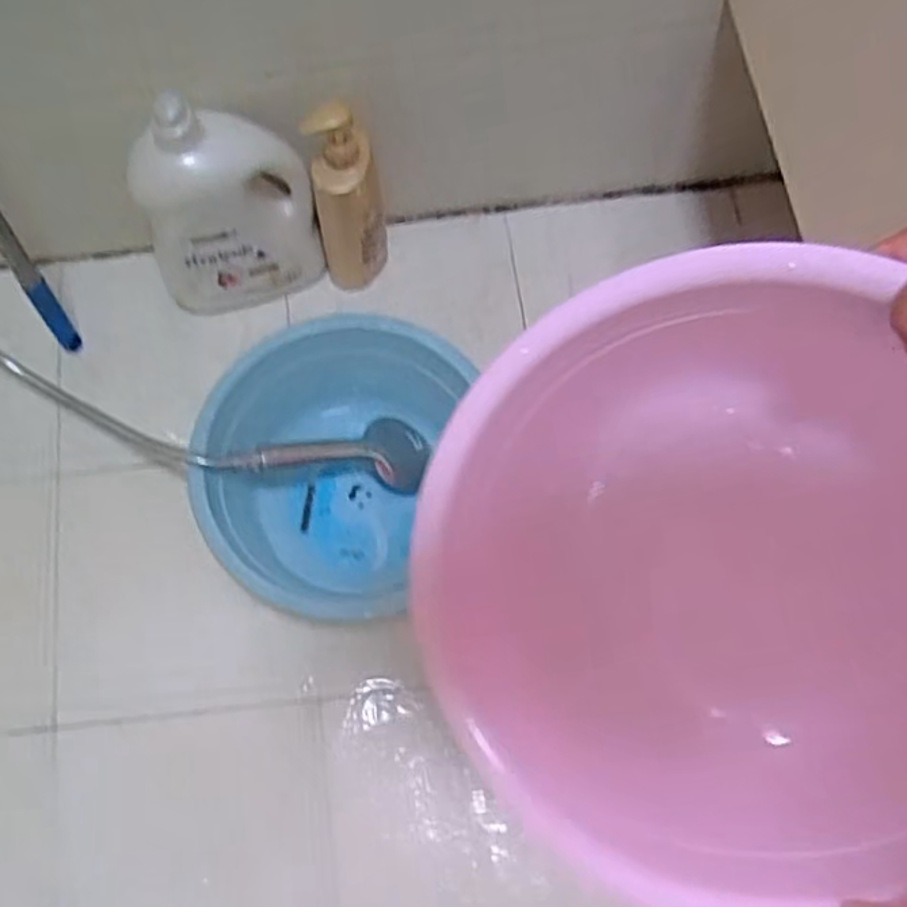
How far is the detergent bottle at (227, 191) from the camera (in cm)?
96.1
